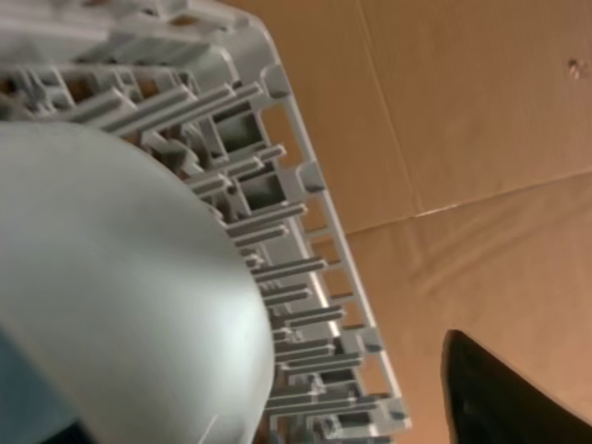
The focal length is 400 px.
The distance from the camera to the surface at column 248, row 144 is 405 millimeters.
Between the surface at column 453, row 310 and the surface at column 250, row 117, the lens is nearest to the surface at column 250, row 117.
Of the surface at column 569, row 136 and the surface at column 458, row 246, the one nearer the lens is the surface at column 569, row 136.
